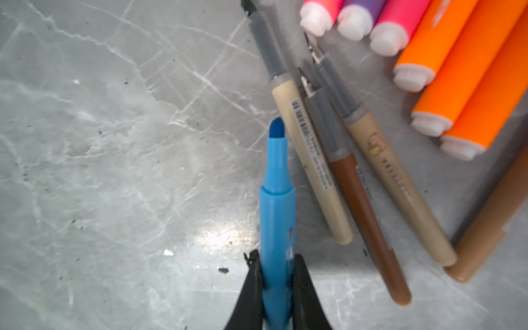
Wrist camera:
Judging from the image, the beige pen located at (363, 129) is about 12.4 cm long.
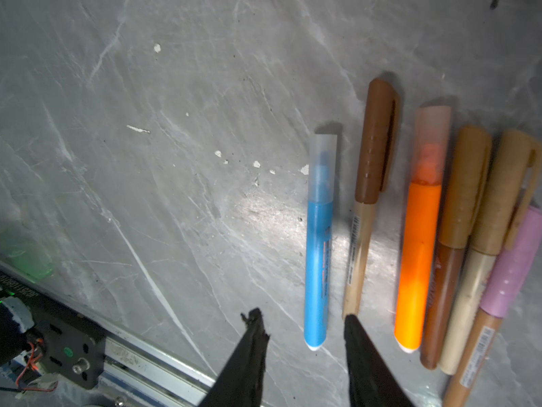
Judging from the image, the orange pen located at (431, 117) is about 13.4 cm long.
